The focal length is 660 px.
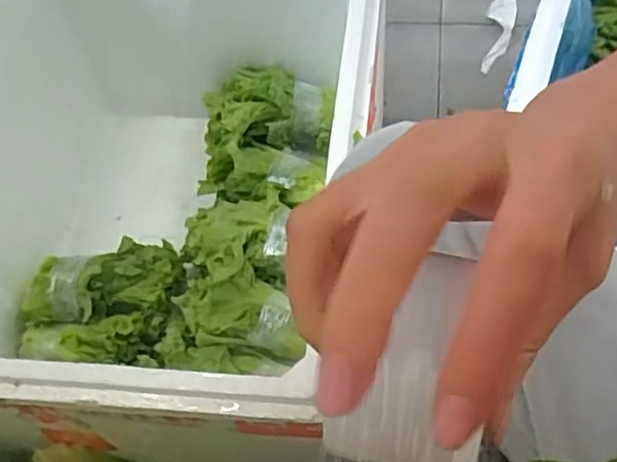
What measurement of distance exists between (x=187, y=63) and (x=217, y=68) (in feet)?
0.14

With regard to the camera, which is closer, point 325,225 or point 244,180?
point 325,225

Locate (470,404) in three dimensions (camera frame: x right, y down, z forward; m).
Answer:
(0.032, 0.035, 0.129)

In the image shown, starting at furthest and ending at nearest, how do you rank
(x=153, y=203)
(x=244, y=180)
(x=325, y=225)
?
1. (x=153, y=203)
2. (x=244, y=180)
3. (x=325, y=225)

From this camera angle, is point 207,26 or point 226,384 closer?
point 226,384

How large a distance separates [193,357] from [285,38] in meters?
0.46

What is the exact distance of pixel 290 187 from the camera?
2.820ft

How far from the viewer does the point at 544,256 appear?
128 mm

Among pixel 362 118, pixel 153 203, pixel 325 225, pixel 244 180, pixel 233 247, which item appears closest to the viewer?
pixel 325 225

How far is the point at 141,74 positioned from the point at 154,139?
89 mm

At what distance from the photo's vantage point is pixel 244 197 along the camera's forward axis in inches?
33.85

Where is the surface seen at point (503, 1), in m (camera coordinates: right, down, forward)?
(0.329, -0.381, 1.154)

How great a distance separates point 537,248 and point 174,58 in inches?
35.82

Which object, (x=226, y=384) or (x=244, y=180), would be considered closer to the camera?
(x=226, y=384)

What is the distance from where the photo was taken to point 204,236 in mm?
805

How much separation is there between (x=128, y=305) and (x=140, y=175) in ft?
0.86

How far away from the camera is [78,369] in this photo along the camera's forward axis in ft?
1.66

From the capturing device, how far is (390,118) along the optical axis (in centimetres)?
104.9

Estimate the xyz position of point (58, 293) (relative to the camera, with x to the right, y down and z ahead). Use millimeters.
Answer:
(-287, 74, 772)

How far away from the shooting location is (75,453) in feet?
1.98

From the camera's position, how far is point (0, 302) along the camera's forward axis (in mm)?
744

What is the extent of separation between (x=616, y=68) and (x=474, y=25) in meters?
0.93

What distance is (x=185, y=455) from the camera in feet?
1.98
